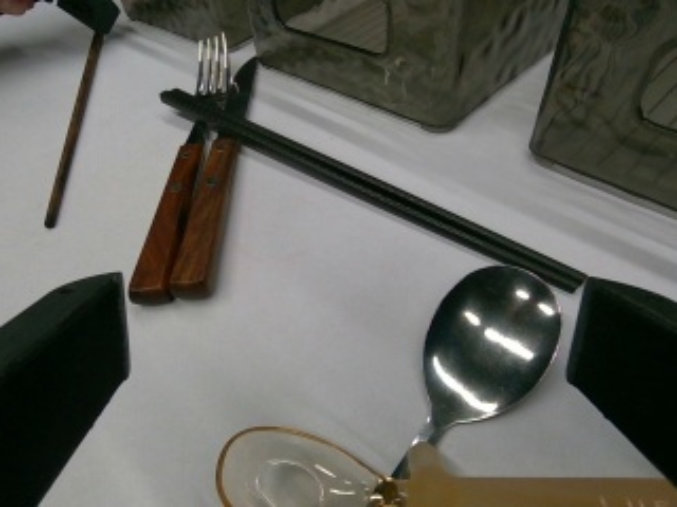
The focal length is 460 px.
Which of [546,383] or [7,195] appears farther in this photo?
[7,195]

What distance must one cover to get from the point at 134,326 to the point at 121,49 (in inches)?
10.91

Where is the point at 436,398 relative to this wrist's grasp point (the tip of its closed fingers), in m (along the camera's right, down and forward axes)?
(0.030, 0.037, 0.028)

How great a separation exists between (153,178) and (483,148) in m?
0.165

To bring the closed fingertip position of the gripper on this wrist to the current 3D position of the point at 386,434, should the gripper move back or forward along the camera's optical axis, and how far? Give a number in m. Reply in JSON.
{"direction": "forward", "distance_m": 0.025}

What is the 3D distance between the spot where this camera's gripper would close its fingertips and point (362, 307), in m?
0.058

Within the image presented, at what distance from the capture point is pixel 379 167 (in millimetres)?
220

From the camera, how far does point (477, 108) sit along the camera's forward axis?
24.3cm

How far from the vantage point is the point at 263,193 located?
216mm

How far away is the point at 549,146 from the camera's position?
7.97 inches

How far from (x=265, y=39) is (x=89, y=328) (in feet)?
0.843

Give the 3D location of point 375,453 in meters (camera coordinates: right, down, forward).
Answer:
(0.010, 0.058, 0.134)

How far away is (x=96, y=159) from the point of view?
0.820 feet

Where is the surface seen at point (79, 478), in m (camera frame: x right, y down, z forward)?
(-0.080, 0.069, 0.134)

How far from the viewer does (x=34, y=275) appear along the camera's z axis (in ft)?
0.637

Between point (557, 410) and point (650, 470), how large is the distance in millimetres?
24

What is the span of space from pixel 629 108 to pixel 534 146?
0.041 meters

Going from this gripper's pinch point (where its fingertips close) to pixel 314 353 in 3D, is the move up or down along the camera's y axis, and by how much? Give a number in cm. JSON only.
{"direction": "down", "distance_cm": 2.8}

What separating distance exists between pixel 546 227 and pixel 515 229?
1.2cm

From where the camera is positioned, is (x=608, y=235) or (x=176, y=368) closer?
(x=176, y=368)

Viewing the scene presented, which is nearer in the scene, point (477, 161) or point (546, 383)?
point (546, 383)

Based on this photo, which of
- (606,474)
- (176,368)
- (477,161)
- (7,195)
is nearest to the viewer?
(606,474)

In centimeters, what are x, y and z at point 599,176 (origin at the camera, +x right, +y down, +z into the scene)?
(10.5, -3.1, 19.4)

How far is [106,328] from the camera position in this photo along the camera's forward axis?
74 mm

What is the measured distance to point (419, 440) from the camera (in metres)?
0.135

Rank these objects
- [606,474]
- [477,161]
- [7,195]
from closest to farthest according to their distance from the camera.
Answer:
[606,474], [477,161], [7,195]

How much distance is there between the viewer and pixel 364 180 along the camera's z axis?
205 millimetres
